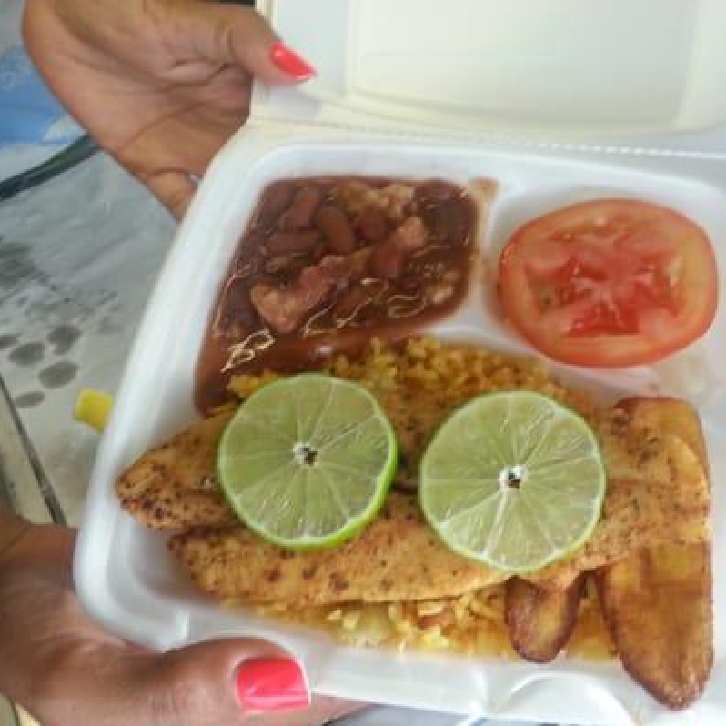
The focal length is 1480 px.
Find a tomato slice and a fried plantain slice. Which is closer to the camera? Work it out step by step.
Tomato slice: at (610, 282), depth ≈ 48.3 cm
Fried plantain slice: at (663, 584), depth ≈ 43.4 cm
Compare the depths: 43.4 < 48.3
Closer to the camera: fried plantain slice
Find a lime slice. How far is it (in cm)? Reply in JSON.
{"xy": [514, 481], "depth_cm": 43.2}
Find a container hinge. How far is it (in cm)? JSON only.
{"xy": [495, 141], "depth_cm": 52.6}
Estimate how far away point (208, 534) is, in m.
0.445
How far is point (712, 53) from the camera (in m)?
0.523
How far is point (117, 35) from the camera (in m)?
0.604
